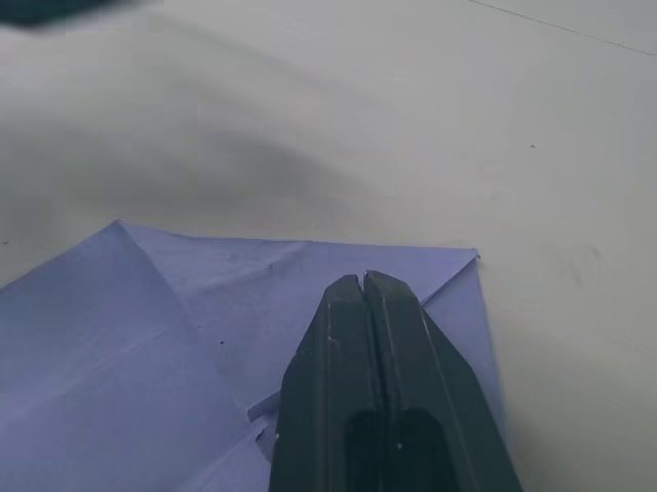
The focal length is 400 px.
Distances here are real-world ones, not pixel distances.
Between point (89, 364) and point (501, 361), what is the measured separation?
10.1 cm

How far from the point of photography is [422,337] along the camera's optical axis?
0.218 ft

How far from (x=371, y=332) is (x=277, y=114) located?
11.5 centimetres

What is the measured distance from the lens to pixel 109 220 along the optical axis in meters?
0.127

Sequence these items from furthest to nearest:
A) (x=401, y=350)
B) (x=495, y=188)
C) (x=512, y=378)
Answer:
(x=495, y=188)
(x=512, y=378)
(x=401, y=350)

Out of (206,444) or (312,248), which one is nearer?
(206,444)

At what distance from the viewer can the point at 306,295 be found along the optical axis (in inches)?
4.15

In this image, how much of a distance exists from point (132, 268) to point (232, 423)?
5.4 centimetres

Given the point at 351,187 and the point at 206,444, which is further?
the point at 351,187

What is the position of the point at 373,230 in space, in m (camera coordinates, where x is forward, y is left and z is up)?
(0.121, -0.013, 0.004)

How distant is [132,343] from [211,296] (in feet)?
0.075

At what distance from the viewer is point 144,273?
111 mm

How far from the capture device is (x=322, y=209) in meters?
0.127

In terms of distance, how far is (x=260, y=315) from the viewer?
10.2 centimetres

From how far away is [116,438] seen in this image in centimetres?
8.8

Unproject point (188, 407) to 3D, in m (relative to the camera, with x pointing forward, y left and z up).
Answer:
(0.090, 0.032, -0.037)

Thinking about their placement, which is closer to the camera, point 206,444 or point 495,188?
point 206,444

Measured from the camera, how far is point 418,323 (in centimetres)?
6.9

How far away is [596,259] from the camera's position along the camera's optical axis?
111 millimetres

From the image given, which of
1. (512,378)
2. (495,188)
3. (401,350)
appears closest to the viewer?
(401,350)

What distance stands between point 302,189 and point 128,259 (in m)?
0.057

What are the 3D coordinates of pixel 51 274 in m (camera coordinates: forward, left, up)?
(0.115, 0.080, -0.009)
